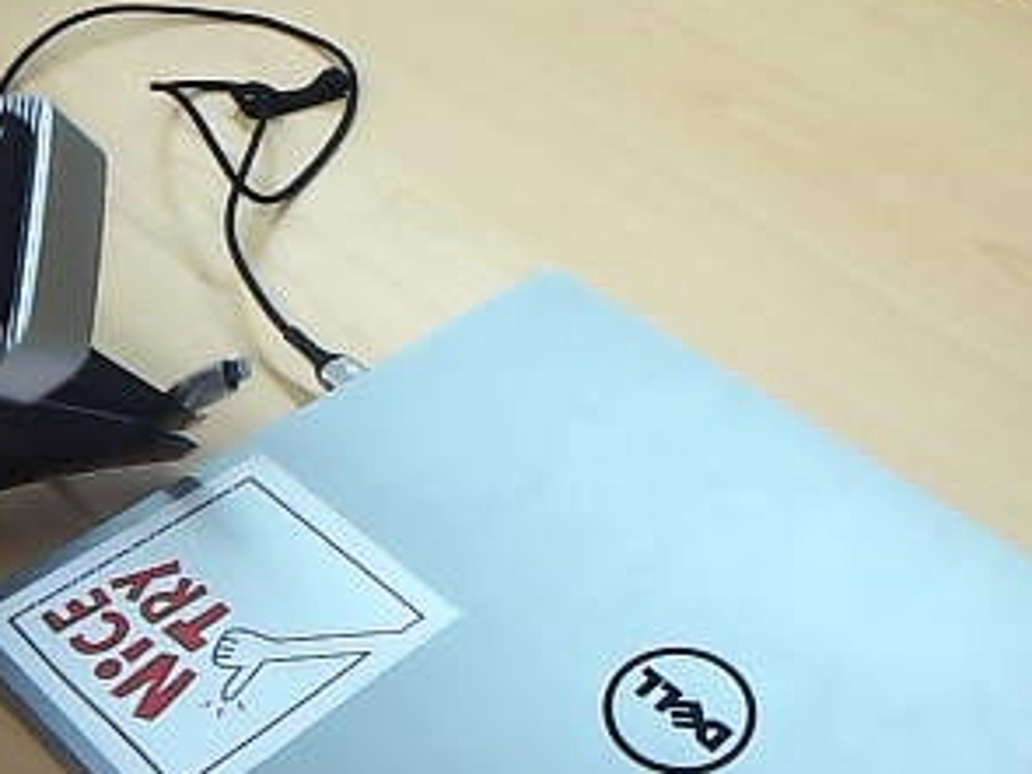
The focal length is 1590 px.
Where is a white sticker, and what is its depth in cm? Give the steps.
Pixel: (236, 611)
Endpoints: (75, 723), (348, 522)
Size in the image = √((348 - 75)² + (723 - 522)²) = 339 px
Real size ≈ 8.9 cm
Depth = focal length × real size / size in the image = 1590 × 8.9 / 339 = 41.7 cm
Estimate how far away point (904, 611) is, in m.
0.452
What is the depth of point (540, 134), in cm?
68.3
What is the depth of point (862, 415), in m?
0.552
